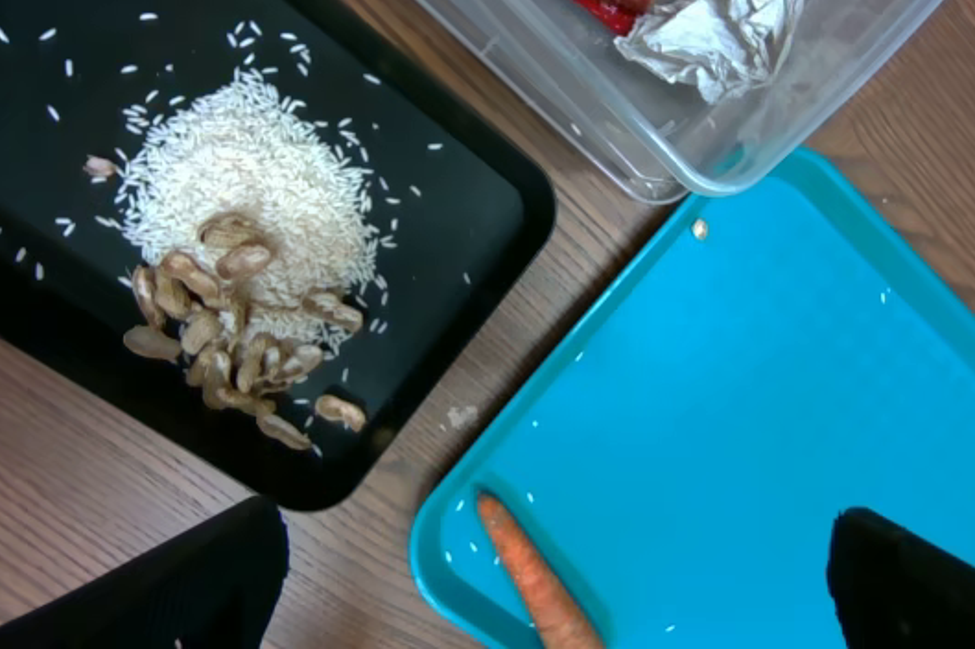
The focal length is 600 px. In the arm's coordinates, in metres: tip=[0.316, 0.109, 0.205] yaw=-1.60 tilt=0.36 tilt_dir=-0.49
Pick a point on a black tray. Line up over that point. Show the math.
Black tray: at (474, 227)
Spot straight below the gripper: (488, 329)
Error right in the picture ≈ -0.007 m
Error up in the picture ≈ 0.051 m
Picture right, in the arm's axes = (cos(yaw), sin(yaw)) = (cos(-1.60), sin(-1.60)) = (-0.029, -1.000)
Picture up, in the arm's axes = (-sin(yaw), cos(yaw)) = (1.000, -0.029)
Move = error right * picture right + error up * picture up = -0.007 * (-0.029, -1.000) + 0.051 * (1.000, -0.029) = (0.051, 0.006) m
New position = tip + move = (0.316, 0.109) + (0.051, 0.006) = (0.367, 0.115) m
Distance to move = sqrt(0.051^2 + 0.006^2) = 0.051 m
Lined up to begin with (within 0.02 m)? 0.051 >= 0.02, so no
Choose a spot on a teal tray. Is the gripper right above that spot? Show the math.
Teal tray: at (776, 388)
Spot straight below the gripper: (488, 329)
Error right in the picture ≈ 0.156 m
Error up in the picture ≈ -0.032 m
Picture right, in the arm's axes = (cos(yaw), sin(yaw)) = (cos(-1.60), sin(-1.60)) = (-0.029, -1.000)
Picture up, in the arm's axes = (-sin(yaw), cos(yaw)) = (1.000, -0.029)
Move = error right * picture right + error up * picture up = 0.156 * (-0.029, -1.000) + (-0.032) * (1.000, -0.029) = (-0.037, -0.155) m
New position = tip + move = (0.316, 0.109) + (-0.037, -0.155) = (0.279, -0.046) m
Distance to move = sqrt((-0.037)^2 + (-0.155)^2) = 0.159 m
Lined up (within 0.02 m)? 0.159 >= 0.02, so no
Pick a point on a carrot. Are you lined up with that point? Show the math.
Carrot: at (561, 620)
Spot straight below the gripper: (488, 329)
Error right in the picture ≈ 0.035 m
Error up in the picture ≈ -0.147 m
Picture right, in the arm's axes = (cos(yaw), sin(yaw)) = (cos(-1.60), sin(-1.60)) = (-0.029, -1.000)
Picture up, in the arm's axes = (-sin(yaw), cos(yaw)) = (1.000, -0.029)
Move = error right * picture right + error up * picture up = 0.035 * (-0.029, -1.000) + (-0.147) * (1.000, -0.029) = (-0.148, -0.031) m
New position = tip + move = (0.316, 0.109) + (-0.148, -0.031) = (0.168, 0.078) m
Distance to move = sqrt((-0.148)^2 + (-0.031)^2) = 0.151 m
Lined up (within 0.02 m)? 0.151 >= 0.02, so no
